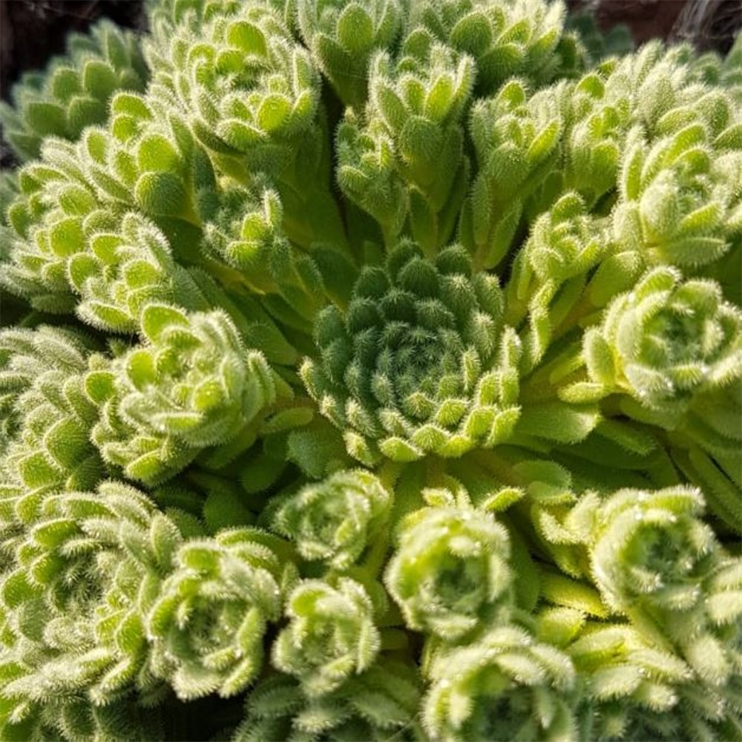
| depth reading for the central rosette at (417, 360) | 211 mm |
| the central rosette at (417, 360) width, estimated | 33 mm |
